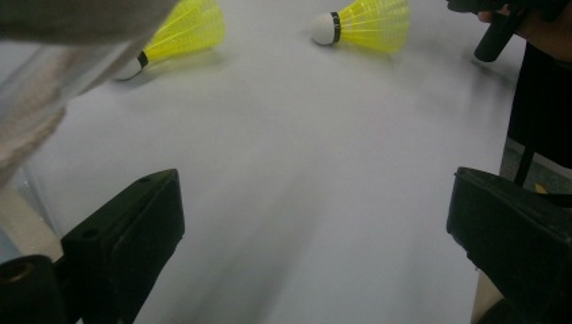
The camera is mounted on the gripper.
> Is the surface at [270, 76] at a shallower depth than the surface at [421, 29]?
Yes.
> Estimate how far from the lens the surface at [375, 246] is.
About 162 mm.
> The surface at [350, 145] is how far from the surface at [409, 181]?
About 47 mm.
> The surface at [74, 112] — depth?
About 169 mm.
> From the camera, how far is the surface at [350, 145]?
About 204 mm.
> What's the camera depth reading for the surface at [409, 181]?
About 197 mm.
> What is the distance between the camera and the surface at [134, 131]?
About 171 mm.
